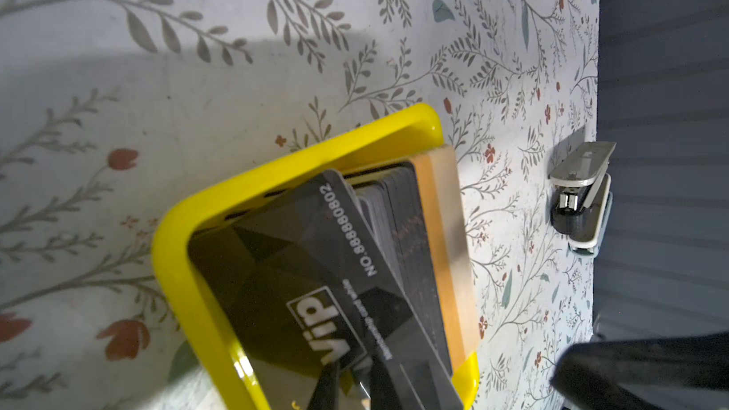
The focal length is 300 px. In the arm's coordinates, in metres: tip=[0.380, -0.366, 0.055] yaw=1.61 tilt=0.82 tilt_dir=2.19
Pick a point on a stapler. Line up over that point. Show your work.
Stapler: at (581, 202)
Going straight down, the gripper lands at: (351, 379)
Gap right in the picture: about 0.332 m
Gap up in the picture: about 0.044 m
Picture right, in the arm's axes = (cos(yaw), sin(yaw)) = (cos(1.61), sin(1.61)) = (-0.039, 0.999)
Picture up, in the arm's axes = (-sin(yaw), cos(yaw)) = (-0.999, -0.039)
Move = gap right * picture right + gap up * picture up = 0.332 * (-0.039, 0.999) + 0.044 * (-0.999, -0.039) = (-0.057, 0.330) m
Goal = tip + move = (0.380, -0.366) + (-0.057, 0.330) = (0.323, -0.036) m
Length of the move = sqrt((-0.057)^2 + 0.330^2) = 0.335 m
Lined up before moving (within 0.02 m)? 0.335 >= 0.02, so no
